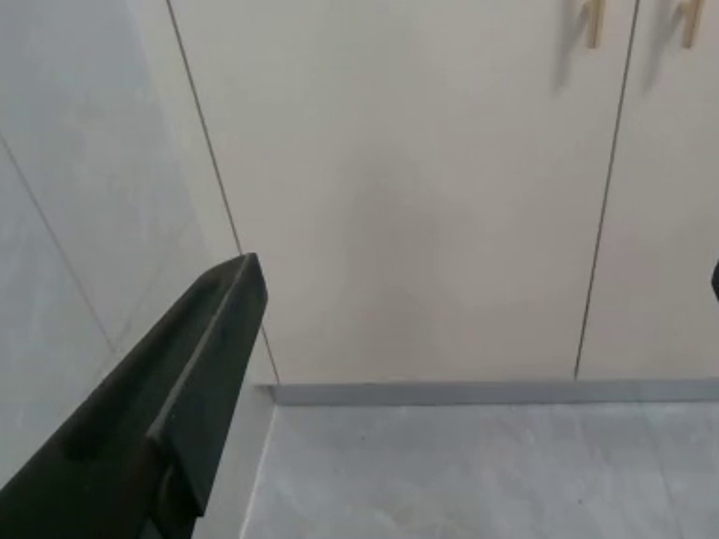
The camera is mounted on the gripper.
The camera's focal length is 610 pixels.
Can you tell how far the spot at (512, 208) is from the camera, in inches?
22.8 in
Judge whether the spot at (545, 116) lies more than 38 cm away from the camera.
yes
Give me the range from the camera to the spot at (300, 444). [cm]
82.4 cm
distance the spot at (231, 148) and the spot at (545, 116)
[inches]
11.1 in
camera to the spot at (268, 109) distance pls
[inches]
21.5 in
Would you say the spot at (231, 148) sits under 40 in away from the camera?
yes
